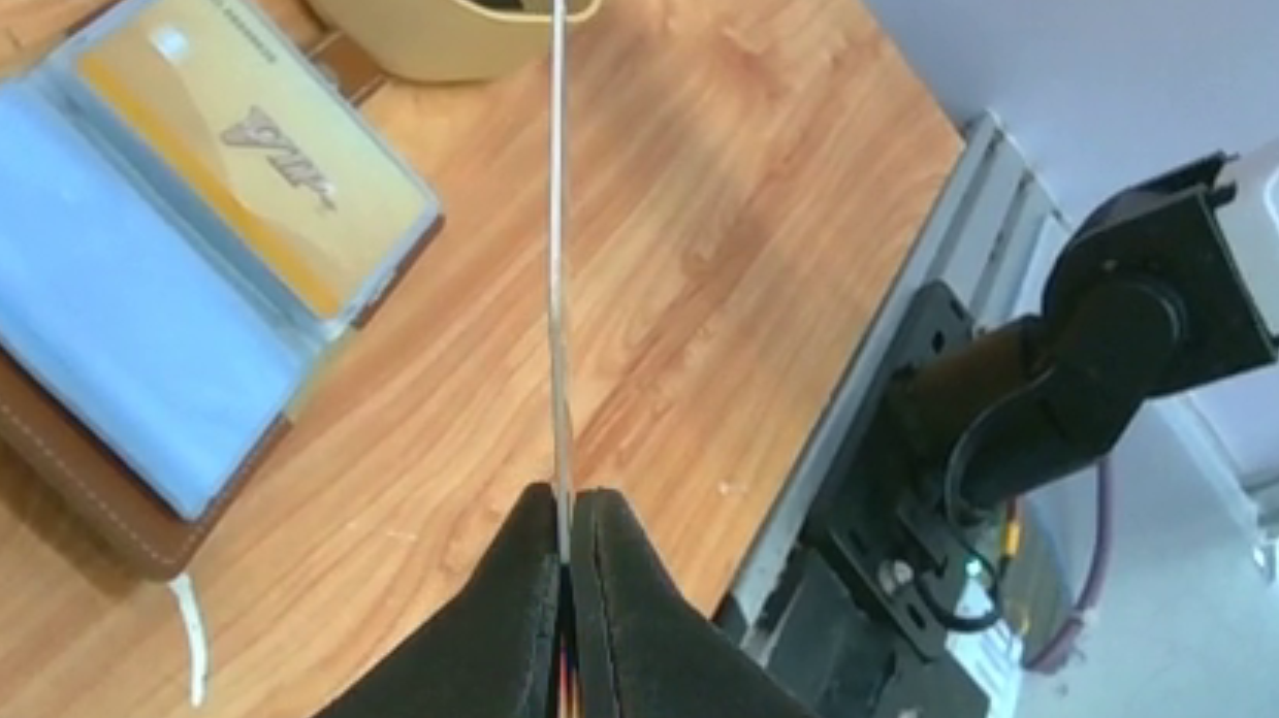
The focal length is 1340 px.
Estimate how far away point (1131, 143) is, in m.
0.765
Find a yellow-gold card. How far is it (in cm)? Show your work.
Position in the image: (181, 63)
Endpoints: (121, 3), (382, 285)
Apparent size = √((382 − 121)² + (285 − 3)²) = 384 px
Actual size ≈ 9.4 cm
Distance from the camera = focal length × actual size ÷ apparent size = 1340 × 9.4 ÷ 384 = 32.8 cm
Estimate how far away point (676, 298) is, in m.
0.469
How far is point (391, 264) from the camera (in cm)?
35.2
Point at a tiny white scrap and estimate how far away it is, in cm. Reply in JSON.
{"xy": [190, 617], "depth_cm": 28.6}
